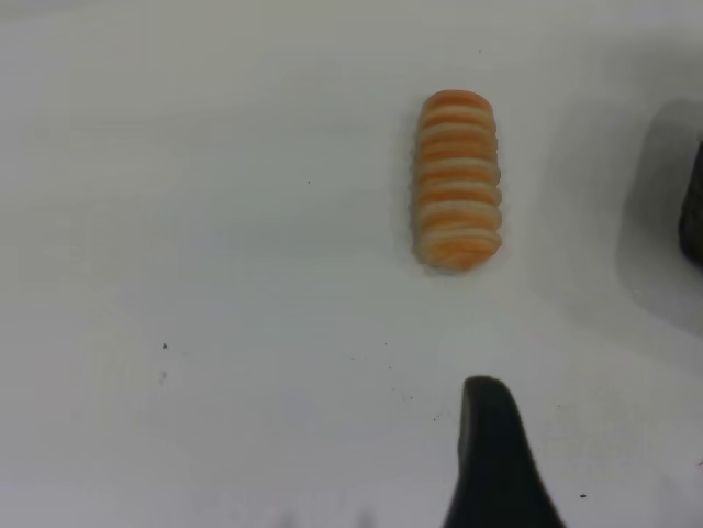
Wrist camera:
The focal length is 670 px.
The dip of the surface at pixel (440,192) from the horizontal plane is 23°.
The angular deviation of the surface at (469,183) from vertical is 86°.
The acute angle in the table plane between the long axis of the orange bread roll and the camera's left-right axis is 88°.
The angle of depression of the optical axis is 67°.
